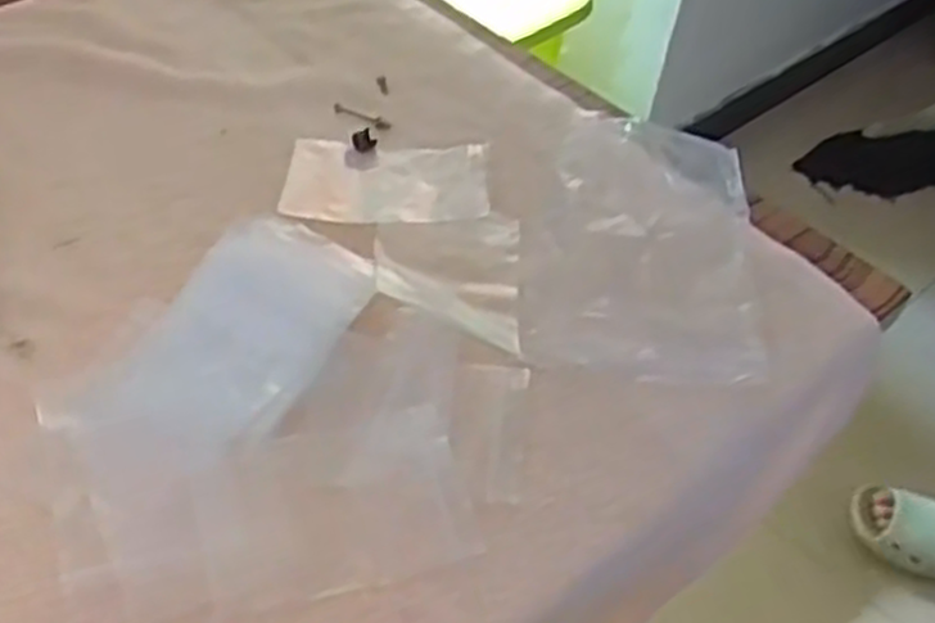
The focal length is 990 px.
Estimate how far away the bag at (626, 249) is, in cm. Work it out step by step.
Edge pixels: (641, 121), (641, 380)
Actual size ≈ 14.1 cm
Apparent size = 380 - 121 = 259 px
Depth = focal length * actual size / apparent size = 990 * 14.1 / 259 = 53.9 cm
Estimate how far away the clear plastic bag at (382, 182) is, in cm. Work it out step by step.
Edge pixels: (283, 184), (488, 191)
Actual size ≈ 12.0 cm
Apparent size = sqrt((488 - 283)^2 + (191 - 184)^2) = 205 px
Depth = focal length * actual size / apparent size = 990 * 12.0 / 205 = 58.0 cm
